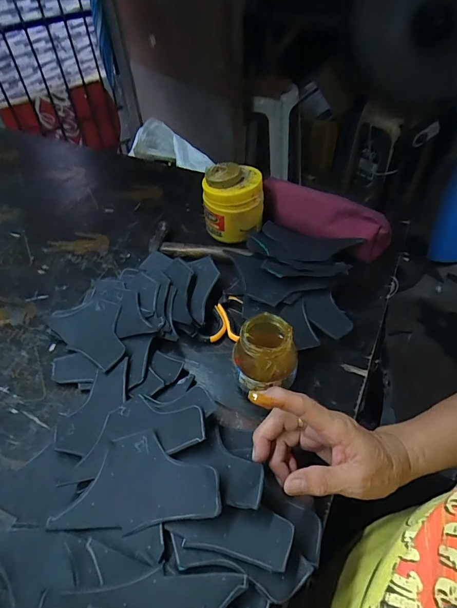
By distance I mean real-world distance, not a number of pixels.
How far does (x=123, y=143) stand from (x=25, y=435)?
2233 millimetres

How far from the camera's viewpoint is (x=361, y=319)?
0.486 m

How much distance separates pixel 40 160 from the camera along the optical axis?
2.748 ft

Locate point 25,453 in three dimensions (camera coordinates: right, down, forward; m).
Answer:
(-0.218, 0.161, 0.393)

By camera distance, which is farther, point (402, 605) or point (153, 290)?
point (153, 290)

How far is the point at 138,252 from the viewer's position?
0.612 metres

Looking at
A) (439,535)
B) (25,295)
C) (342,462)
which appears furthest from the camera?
(25,295)

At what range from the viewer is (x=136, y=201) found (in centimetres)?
70.7

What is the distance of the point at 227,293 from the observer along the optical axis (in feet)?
1.657

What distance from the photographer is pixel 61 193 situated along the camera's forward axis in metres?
0.755

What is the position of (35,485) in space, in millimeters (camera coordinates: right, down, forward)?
(-194, 183, 369)

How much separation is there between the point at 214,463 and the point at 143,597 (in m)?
0.108

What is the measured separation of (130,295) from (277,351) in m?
0.241

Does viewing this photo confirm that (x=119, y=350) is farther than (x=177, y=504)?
Yes

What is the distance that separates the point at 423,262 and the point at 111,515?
60.10 inches

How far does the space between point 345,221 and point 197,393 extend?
0.339m

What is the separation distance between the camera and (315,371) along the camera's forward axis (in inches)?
17.11

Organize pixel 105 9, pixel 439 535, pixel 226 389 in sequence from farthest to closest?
1. pixel 105 9
2. pixel 226 389
3. pixel 439 535

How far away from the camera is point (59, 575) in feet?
0.917

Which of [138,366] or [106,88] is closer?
[138,366]

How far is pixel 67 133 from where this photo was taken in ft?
6.728

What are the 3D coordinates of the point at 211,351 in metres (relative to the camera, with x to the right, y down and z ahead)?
(-0.021, 0.060, 0.466)

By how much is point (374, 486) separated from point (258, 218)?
40.3 cm
